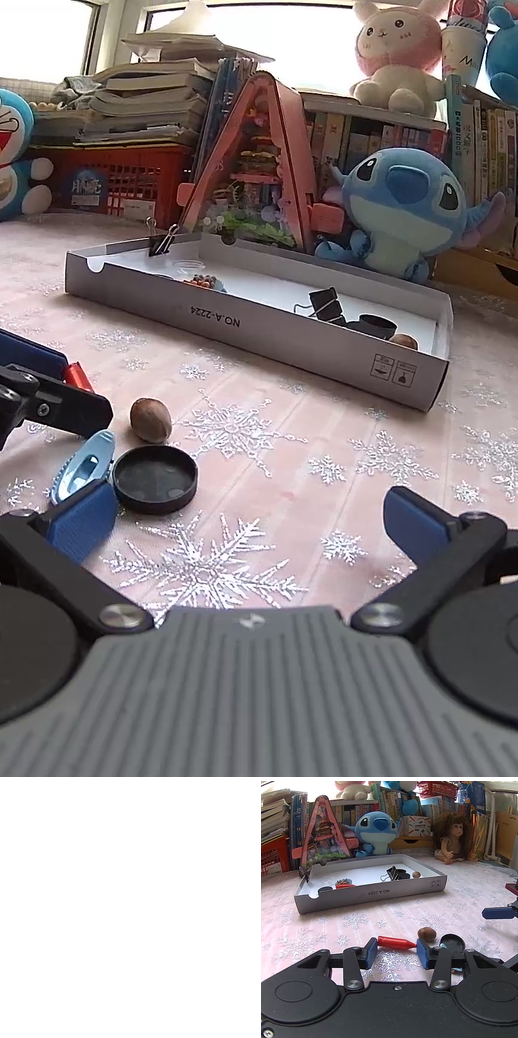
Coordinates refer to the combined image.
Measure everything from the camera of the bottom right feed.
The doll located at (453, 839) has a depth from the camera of 54.0 cm.
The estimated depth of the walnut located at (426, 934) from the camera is 17.8 cm.
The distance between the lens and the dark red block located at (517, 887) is 34.5 cm.
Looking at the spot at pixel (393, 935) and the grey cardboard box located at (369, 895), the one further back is the grey cardboard box located at (369, 895).
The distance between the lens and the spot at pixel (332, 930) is 19.8 cm.
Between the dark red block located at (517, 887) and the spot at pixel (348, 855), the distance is 56.7 cm.
